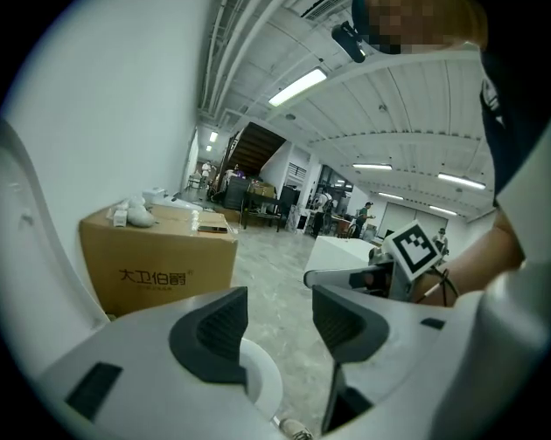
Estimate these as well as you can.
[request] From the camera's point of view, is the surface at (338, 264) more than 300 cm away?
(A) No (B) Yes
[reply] A
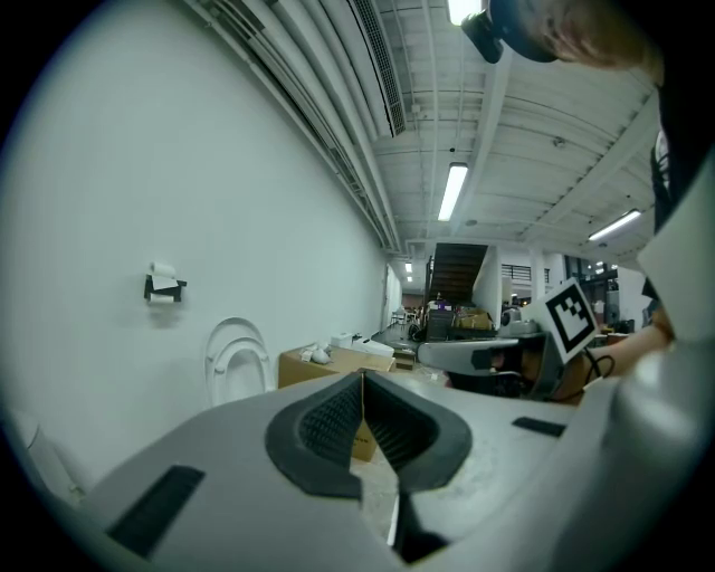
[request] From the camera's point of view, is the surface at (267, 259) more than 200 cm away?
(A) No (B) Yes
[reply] A
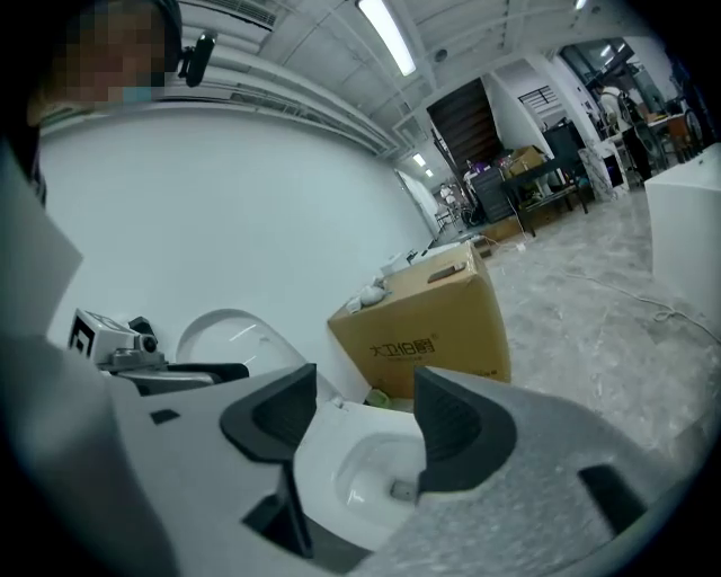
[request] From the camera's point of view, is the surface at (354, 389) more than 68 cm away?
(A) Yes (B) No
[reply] A
